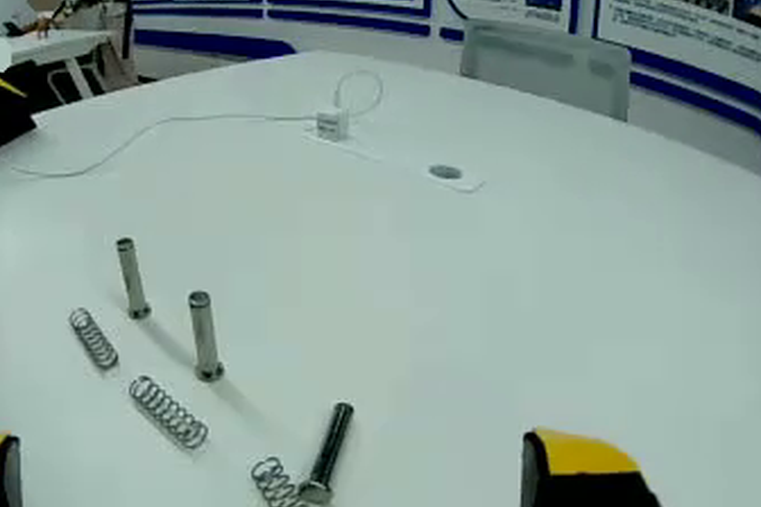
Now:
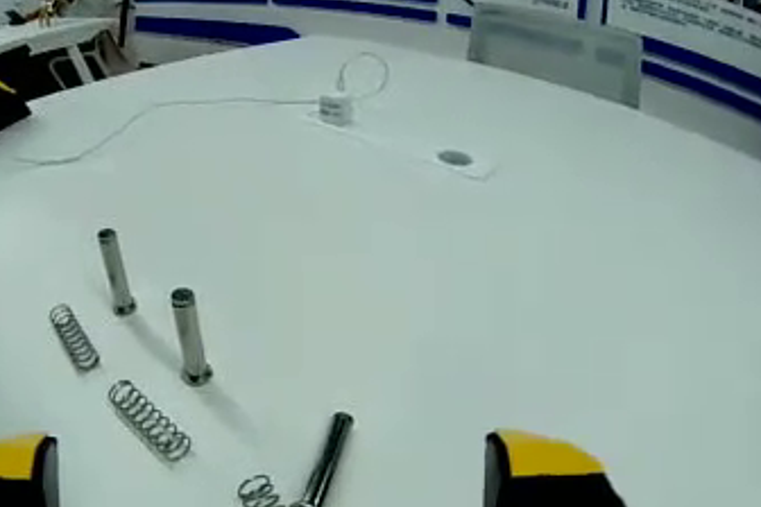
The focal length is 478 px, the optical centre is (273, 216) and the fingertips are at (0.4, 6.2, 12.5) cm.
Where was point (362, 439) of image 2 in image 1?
[363, 427]
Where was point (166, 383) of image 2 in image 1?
[181, 379]
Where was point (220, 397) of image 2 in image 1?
[233, 391]
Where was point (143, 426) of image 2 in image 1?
[163, 418]
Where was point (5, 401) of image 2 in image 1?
[23, 399]
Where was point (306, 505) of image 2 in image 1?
[314, 483]
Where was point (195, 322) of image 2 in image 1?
[210, 323]
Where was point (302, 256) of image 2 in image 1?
[304, 264]
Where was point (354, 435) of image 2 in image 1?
[355, 423]
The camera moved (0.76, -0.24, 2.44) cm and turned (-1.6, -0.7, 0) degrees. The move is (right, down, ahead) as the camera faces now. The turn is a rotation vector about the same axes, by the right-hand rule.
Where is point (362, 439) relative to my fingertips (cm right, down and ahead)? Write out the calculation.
In image 1: (363, 427)
Lens distortion: large, but it has little effect on this depth
With the camera's turn undone = (363, 427) rotated by (1.6, 0.7, 0) degrees = (368, 412)
Disparity in y = 412 - 439 = -27 px
Pixels from centre = 412 - 216 = 196 px
Depth = (focal length * move down - pixels from centre * move ahead) / disparity = (478 * (-0.24) - 196 * 2.44) / (-27) = (-114.72 - 478.24) / (-27) = -592.96 / (-27) = 22.0 cm
Right of the camera ~ 4.5 cm
Down from the camera ~ 11.3 cm
From the fingertips = (right, down, depth) - fingertips = (4.5, 11.3, 22.0) - (0.4, 6.2, 12.5) = (4.1, 5.1, 9.5) cm
Between the fingers? no
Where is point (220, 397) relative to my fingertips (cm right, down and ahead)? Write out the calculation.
In image 1: (233, 391)
Lens distortion: small
With the camera's turn undone = (233, 391) rotated by (1.6, 0.7, 0) degrees = (239, 376)
Disparity in y = 376 - 397 = -21 px
Pixels from centre = 376 - 216 = 160 px
Depth = (focal length * move down - pixels from centre * move ahead) / disparity = (478 * (-0.24) - 160 * 2.44) / (-21) = (-114.72 - 390.4) / (-21) = -505.12 / (-21) = 24.1 cm
Right of the camera ~ -2.8 cm
Down from the camera ~ 9.6 cm
From the fingertips = (right, down, depth) - fingertips = (-2.8, 9.6, 24.1) - (0.4, 6.2, 12.5) = (-3.2, 3.4, 11.6) cm
Between the fingers? no
